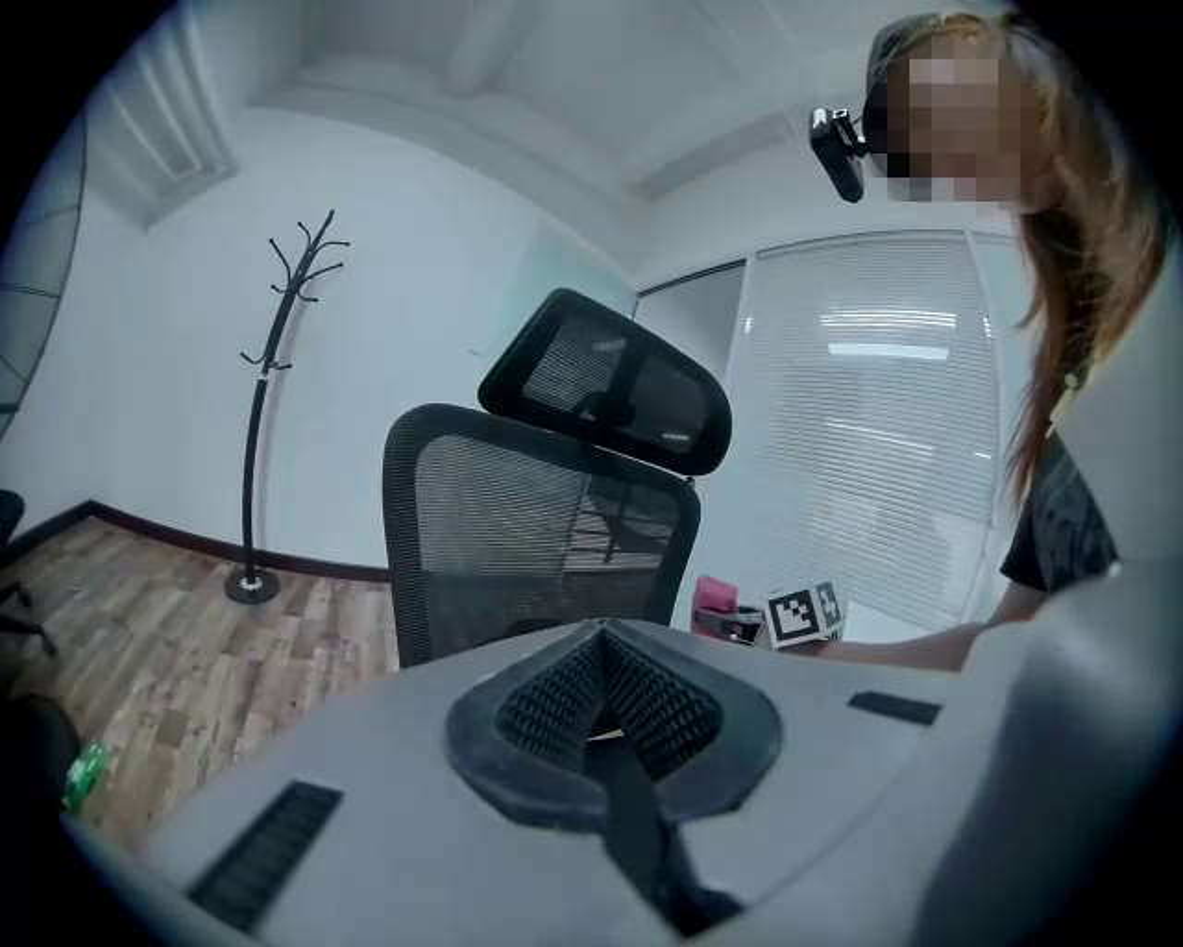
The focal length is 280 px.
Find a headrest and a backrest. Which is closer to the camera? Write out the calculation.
Headrest: pixel (588, 376), depth: about 33.9 cm
Backrest: pixel (520, 528), depth: about 37.3 cm
Depths: 33.9 < 37.3
Answer: headrest
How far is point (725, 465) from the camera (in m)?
1.16
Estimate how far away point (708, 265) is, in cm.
139.0
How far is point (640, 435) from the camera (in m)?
0.40
